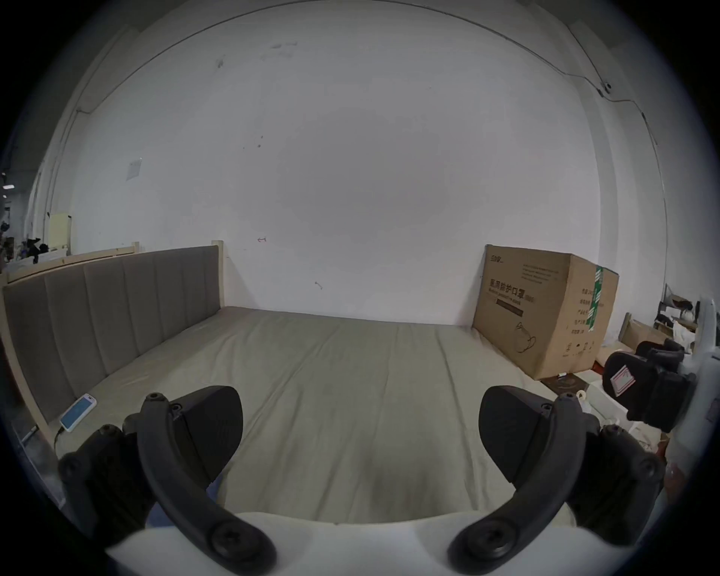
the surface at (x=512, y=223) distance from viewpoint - 41 inches.
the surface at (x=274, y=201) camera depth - 40 inches.
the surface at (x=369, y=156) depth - 38 inches.
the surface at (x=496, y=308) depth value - 38 inches.
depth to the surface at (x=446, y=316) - 46 inches.
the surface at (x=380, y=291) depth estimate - 45 inches.
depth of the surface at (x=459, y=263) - 44 inches.
